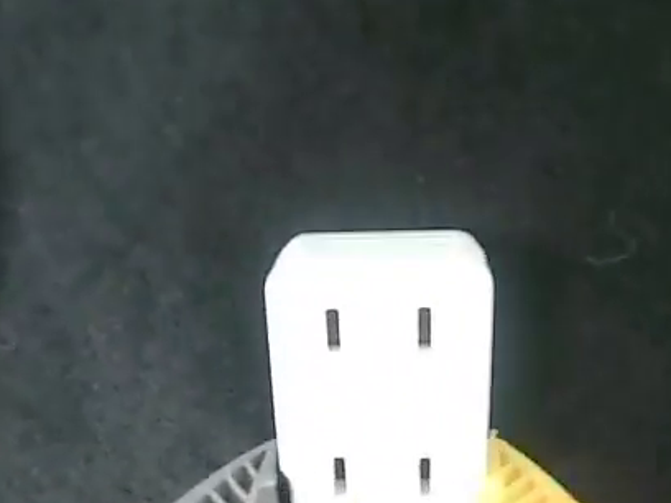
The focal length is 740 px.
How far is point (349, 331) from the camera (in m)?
0.096
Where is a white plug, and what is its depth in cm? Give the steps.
Pixel: (379, 314)
Edges: (274, 413), (490, 408)
Apparent size = √((490 - 274)² + (413 - 408)²) = 216 px
True size ≈ 2.9 cm
Depth = focal length × true size / apparent size = 740 × 2.9 / 216 = 9.9 cm
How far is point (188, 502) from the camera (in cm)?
10.5
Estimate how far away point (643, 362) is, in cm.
11.7
